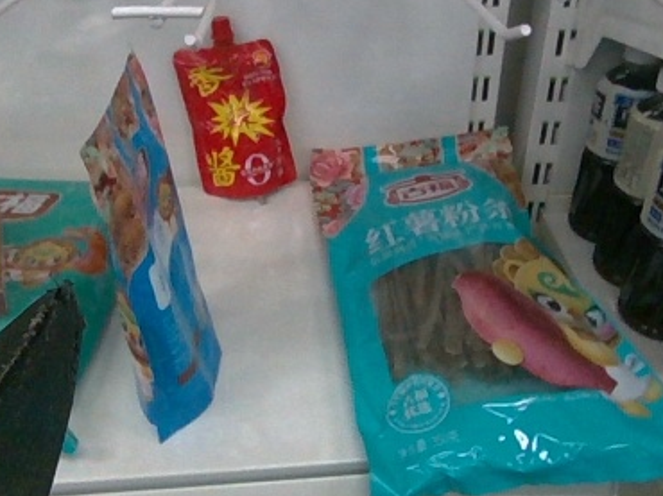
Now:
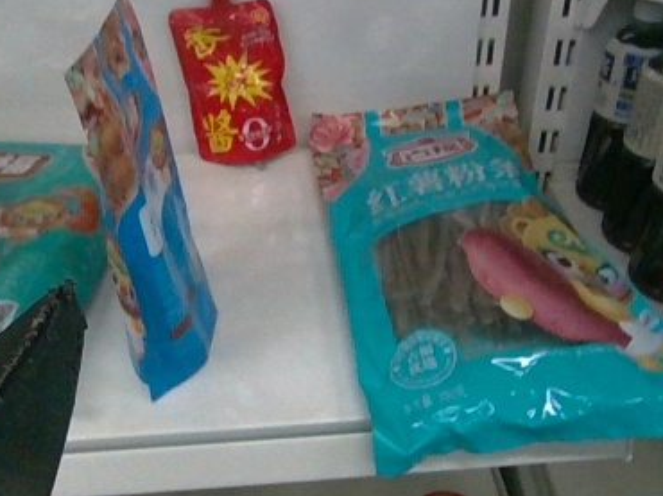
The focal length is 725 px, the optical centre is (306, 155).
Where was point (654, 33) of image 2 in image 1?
[644, 75]
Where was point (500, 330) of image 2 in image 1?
[492, 374]
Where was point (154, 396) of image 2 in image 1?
[162, 438]
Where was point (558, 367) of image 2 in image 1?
[546, 413]
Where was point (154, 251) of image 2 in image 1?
[163, 304]
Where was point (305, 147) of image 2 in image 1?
[305, 181]
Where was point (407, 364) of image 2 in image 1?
[403, 408]
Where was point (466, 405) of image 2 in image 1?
[459, 450]
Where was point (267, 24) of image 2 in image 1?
[269, 64]
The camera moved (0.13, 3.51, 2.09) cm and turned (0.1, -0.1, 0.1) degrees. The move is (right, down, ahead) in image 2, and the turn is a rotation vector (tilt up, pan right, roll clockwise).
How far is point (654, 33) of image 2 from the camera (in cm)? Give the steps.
In image 1: (644, 75)
Lens distortion: small
With the camera's turn undone = (644, 75) rotated by (-0.1, 0.1, -0.1) degrees = (645, 76)
Disparity in y = 76 - 33 = 43 px
Pixels from centre = 76 - 155 = -79 px
Depth = (focal length * move down - pixels from centre * move ahead) / disparity = (725 * 3.51 - (-79) * 2.09) / 43 = (2544.75 - (-165.11)) / 43 = 2709.86 / 43 = 63.0 cm
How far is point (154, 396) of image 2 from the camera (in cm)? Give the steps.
In image 1: (162, 438)
Lens distortion: small
With the camera's turn undone = (162, 438) rotated by (-0.1, 0.1, -0.1) degrees = (164, 440)
Disparity in y = 440 - 396 = 44 px
Pixels from centre = 440 - 155 = 285 px
Depth = (focal length * move down - pixels from centre * move ahead) / disparity = (725 * 3.51 - 285 * 2.09) / 44 = (2544.75 - 595.65) / 44 = 1949.1 / 44 = 44.3 cm
